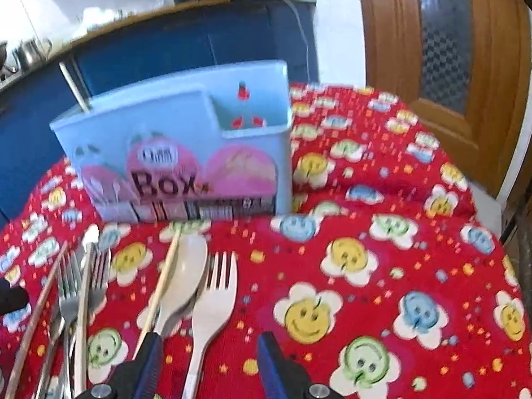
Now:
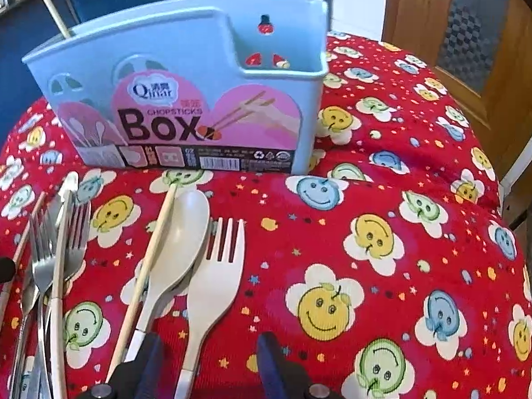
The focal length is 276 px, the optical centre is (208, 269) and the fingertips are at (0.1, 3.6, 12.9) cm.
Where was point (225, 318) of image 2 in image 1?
[223, 332]
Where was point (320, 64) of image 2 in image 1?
[287, 121]
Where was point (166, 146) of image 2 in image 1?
[171, 202]
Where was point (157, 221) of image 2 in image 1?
[165, 261]
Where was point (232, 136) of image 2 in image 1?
[222, 188]
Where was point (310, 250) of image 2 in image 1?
[293, 273]
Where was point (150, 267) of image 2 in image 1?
[161, 296]
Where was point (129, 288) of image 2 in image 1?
[144, 315]
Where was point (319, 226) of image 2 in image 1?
[299, 253]
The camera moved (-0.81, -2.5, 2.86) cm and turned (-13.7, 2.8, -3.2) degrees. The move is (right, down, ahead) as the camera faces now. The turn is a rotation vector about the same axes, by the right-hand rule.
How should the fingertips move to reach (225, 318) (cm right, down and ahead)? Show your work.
Same point in image 1: (223, 332)
Lens distortion: small
Corrected for the turn = (223, 332) rotated by (13.7, -2.8, 3.2) degrees = (208, 265)
Parallax in y = 265 − 318 = -53 px
Pixels from centre = 265 − 269 = -4 px
Depth = (focal length × move down − pixels from centre × move ahead) ÷ parallax = (276 × (-2.5) − (-4) × 2.86) ÷ (-53) = (-690 − (-11.44)) ÷ (-53) = -678.56 ÷ (-53) = 12.8 cm
Right of the camera = (x − centre x) × depth ÷ focal length = (225 − 208) × 12.8 ÷ 276 = 0.8 cm
Down from the camera = (y − centre y) × depth ÷ focal length = (318 − 269) × 12.8 ÷ 276 = 2.3 cm
From the fingertips = (right, down, depth) − fingertips = (0.8, 2.3, 12.8) − (0.1, 3.6, 12.9) = (0.7, -1.3, -0.1) cm
Between the fingers? maybe
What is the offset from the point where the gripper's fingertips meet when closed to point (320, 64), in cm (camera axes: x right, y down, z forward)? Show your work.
Same point in image 1: (287, 121)
Lens distortion: too large to triangulate
Depth ≈ 11.2 cm
Right of the camera ≈ 6.3 cm
Down from the camera ≈ -11.4 cm
From the fingertips = (right, down, depth) − fingertips = (6.3, -11.4, 11.2) − (0.1, 3.6, 12.9) = (6.2, -15.0, -1.7) cm
Between the fingers? no
